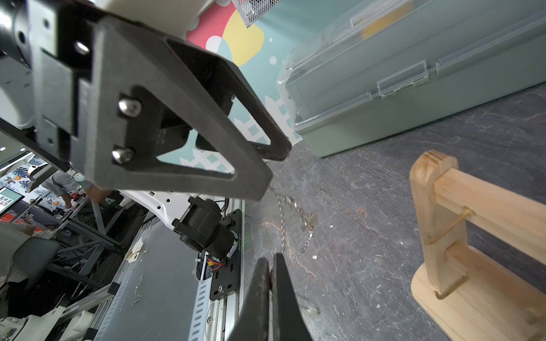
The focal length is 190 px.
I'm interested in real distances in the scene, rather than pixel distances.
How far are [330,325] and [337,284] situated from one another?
0.161 ft

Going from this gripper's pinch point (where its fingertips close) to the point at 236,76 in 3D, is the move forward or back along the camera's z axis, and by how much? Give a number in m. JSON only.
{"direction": "forward", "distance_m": 0.046}

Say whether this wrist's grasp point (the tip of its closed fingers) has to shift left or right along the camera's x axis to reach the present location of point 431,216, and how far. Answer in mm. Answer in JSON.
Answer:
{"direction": "right", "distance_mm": 121}

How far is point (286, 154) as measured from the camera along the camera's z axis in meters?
0.153

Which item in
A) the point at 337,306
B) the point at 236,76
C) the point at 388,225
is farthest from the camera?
the point at 388,225

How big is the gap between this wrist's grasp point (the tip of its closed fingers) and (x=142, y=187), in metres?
0.075

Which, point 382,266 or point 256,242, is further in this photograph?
point 256,242

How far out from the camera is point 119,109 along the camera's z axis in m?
0.082

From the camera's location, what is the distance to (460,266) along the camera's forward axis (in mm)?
164

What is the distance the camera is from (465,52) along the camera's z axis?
0.937ft

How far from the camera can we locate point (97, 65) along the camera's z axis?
0.249 feet

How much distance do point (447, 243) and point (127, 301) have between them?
74.9 centimetres

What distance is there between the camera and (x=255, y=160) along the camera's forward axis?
9.5 cm

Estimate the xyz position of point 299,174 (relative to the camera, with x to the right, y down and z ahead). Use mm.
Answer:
(82, 22, 500)

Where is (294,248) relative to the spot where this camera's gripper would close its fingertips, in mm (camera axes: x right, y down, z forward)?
(49, 98, 269)

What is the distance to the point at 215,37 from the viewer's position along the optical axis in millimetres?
508

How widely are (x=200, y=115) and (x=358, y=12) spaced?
0.440 m

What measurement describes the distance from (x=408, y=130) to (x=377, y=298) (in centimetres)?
31.0

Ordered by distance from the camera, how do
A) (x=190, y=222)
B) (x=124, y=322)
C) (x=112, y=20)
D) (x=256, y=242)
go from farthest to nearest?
(x=124, y=322), (x=256, y=242), (x=190, y=222), (x=112, y=20)

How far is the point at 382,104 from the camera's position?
356 millimetres

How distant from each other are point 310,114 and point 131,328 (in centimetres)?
64.5

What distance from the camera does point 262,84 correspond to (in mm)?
578

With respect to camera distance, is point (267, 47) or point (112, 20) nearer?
point (112, 20)

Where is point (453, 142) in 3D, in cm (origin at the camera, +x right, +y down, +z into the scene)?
(31.9, -3.5, 32.8)

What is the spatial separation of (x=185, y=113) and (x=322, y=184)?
0.386 m

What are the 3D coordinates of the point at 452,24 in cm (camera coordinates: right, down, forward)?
(28.1, -19.9, 29.0)

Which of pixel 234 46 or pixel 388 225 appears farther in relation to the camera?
pixel 234 46
